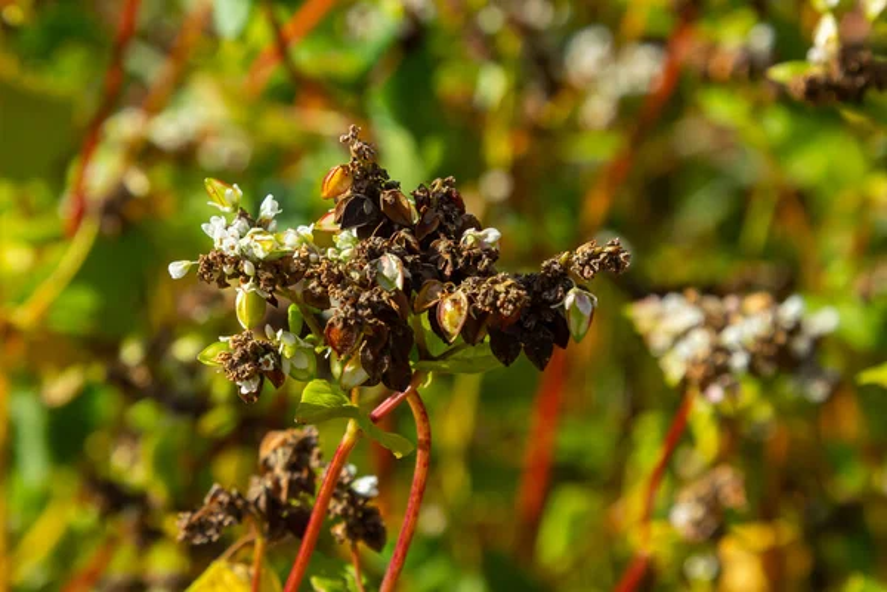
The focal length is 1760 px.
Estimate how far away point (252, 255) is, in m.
0.198
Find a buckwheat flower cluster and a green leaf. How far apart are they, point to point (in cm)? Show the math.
Buckwheat flower cluster: pixel (383, 281), depth ≈ 19.4 cm
Green leaf: pixel (343, 409), depth ≈ 20.1 cm
Gap across the image ≈ 1.5 cm
Depth gap = 20.1 - 19.4 = 0.7 cm
Straight-line distance = sqrt(gap across the image^2 + depth gap^2) = sqrt(1.5^2 + 0.7^2) = 1.7 cm
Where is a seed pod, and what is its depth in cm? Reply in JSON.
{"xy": [580, 311], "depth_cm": 19.7}
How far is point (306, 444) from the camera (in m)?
0.228
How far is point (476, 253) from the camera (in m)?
0.198
